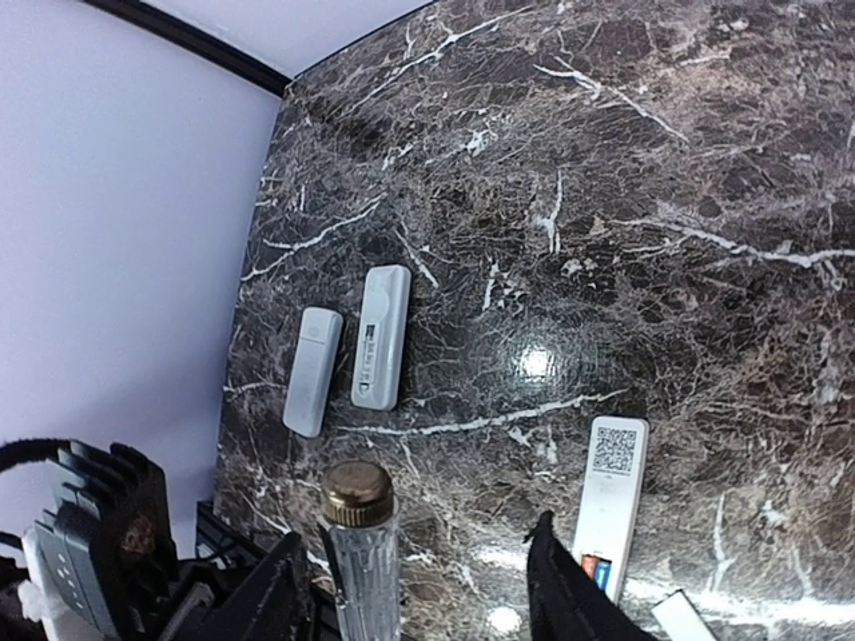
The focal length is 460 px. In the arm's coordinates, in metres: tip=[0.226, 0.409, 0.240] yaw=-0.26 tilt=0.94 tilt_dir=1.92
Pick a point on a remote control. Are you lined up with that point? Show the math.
Remote control: at (619, 440)
Where the gripper would land if lowered vertically: (416, 553)
Gap right in the picture ≈ -0.004 m
Gap up in the picture ≈ 0.023 m
Picture right, in the arm's axes = (cos(yaw), sin(yaw)) = (cos(-0.26), sin(-0.26)) = (0.966, -0.257)
Picture up, in the arm's axes = (-sin(yaw), cos(yaw)) = (0.257, 0.966)
Move = gap right × picture right + gap up × picture up = -0.004 × (0.966, -0.257) + 0.023 × (0.257, 0.966) = (0.002, 0.023) m
Goal = tip + move = (0.226, 0.409) + (0.002, 0.023) = (0.228, 0.432) m
Distance to move = √(0.002² + 0.023²) = 0.023 m
Lined up (within 0.02 m)? 0.023 ≥ 0.02, so no
